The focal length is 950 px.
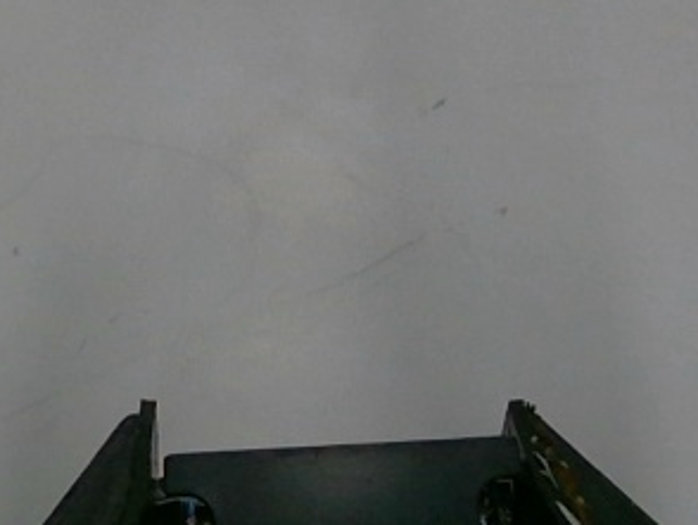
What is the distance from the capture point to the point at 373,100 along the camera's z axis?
19.5 centimetres

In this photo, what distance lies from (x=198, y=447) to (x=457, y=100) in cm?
8.8

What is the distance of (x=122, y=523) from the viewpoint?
7.7 cm

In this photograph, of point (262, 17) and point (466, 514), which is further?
point (262, 17)

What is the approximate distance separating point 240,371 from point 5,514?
0.046 meters

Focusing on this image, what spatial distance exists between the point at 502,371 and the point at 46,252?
8.6 cm

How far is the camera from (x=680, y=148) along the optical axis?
0.642ft

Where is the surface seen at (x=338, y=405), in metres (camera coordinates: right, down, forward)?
(-0.002, 0.025, 0.165)

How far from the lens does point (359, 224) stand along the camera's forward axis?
18.1 cm

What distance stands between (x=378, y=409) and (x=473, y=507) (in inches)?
3.00

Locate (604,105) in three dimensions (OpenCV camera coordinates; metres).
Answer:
(0.051, -0.032, 0.199)

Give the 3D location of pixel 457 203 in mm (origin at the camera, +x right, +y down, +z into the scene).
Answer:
(20, -11, 185)

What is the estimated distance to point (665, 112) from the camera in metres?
0.200

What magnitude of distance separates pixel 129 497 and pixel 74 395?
8.5 centimetres

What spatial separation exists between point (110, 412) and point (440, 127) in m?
0.086

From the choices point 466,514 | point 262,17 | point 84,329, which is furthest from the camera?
point 262,17

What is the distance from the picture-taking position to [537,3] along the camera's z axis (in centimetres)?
21.1

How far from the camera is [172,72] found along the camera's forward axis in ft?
0.637

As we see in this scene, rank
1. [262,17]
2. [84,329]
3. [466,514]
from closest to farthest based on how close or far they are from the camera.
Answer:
1. [466,514]
2. [84,329]
3. [262,17]

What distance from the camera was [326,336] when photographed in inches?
6.71

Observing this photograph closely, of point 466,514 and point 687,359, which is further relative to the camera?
point 687,359

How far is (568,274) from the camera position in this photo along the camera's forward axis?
7.09 inches
